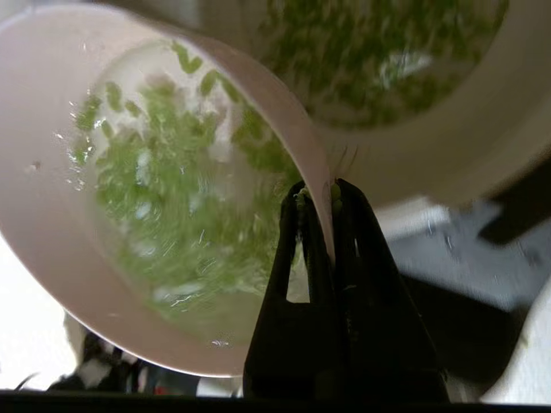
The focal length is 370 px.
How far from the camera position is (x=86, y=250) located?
192 millimetres

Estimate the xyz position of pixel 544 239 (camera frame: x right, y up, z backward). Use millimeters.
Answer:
(211, -26, -277)

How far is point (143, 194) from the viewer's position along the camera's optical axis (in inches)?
7.25

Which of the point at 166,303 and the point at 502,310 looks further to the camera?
the point at 502,310

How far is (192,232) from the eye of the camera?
7.29 inches

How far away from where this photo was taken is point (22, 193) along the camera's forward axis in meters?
0.171

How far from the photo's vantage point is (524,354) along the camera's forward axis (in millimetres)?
317

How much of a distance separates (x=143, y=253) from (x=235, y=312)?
0.187 feet

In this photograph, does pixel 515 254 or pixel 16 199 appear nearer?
pixel 16 199

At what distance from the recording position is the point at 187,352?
0.185 m

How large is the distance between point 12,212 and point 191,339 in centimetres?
10.2

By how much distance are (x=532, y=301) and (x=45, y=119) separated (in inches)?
14.18

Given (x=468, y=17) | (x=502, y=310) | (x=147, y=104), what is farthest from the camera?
(x=502, y=310)

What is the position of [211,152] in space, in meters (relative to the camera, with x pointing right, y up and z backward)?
(-0.029, 0.025, -0.168)

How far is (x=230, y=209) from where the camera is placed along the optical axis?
17.5cm

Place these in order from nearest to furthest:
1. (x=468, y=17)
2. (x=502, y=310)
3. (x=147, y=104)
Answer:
(x=147, y=104) → (x=468, y=17) → (x=502, y=310)

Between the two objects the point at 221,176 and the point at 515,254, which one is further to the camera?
the point at 515,254

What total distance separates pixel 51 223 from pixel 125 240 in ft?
0.113

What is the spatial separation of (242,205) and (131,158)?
5.8 cm

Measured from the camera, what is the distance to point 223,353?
18.0 cm

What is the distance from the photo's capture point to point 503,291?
0.300m

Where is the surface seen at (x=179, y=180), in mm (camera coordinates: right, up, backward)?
(-46, 13, -178)

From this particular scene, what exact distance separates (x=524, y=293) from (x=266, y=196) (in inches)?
10.21
